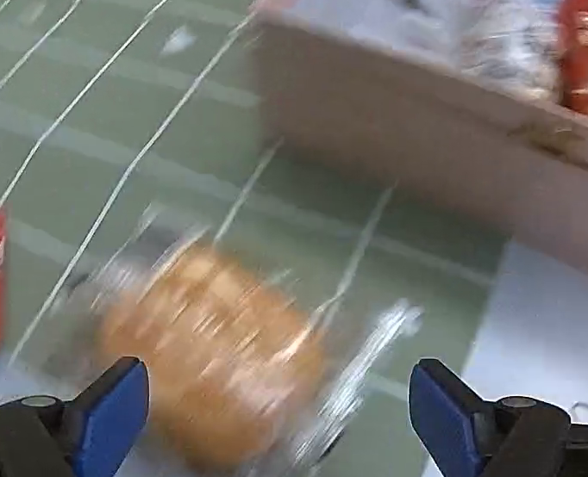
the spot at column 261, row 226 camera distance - 24.0 centimeters.
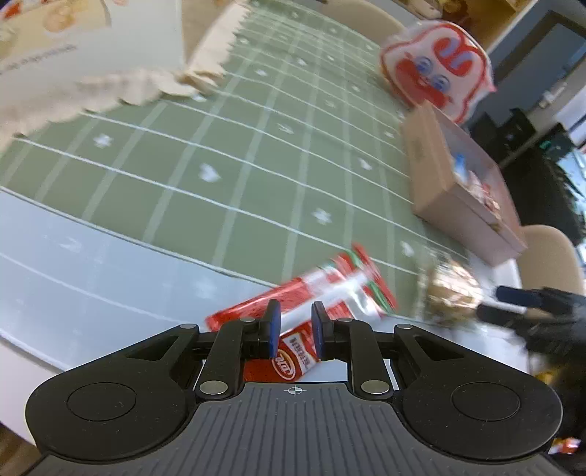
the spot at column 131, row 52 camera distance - 18.7 centimeters.
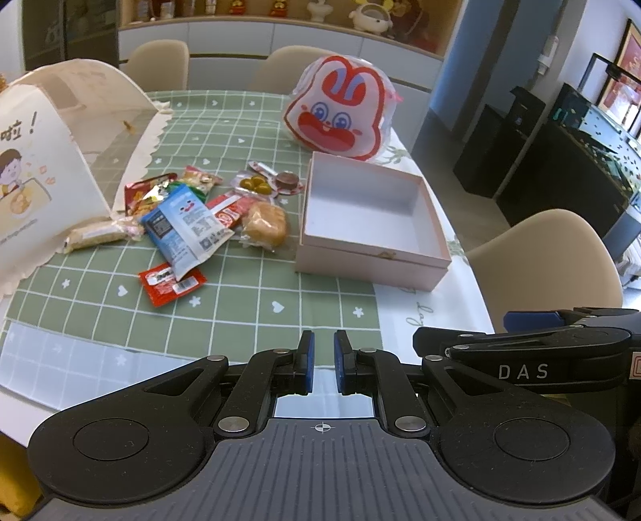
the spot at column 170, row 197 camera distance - 39.7 centimeters.
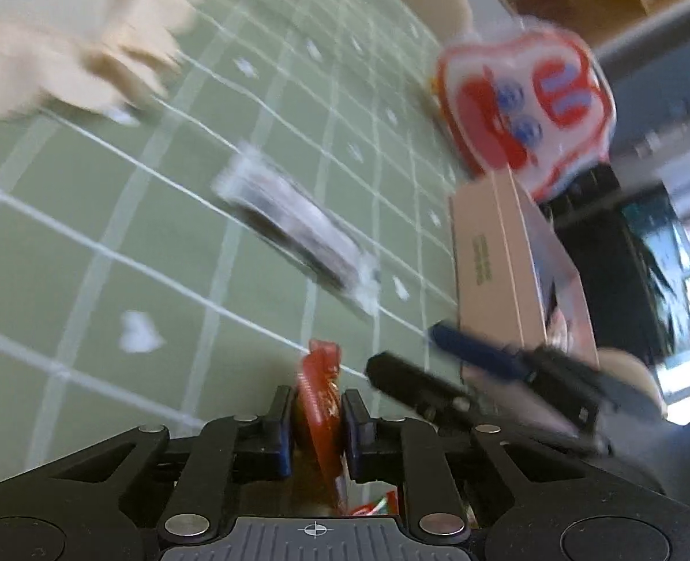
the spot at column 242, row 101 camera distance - 24.0 centimeters.
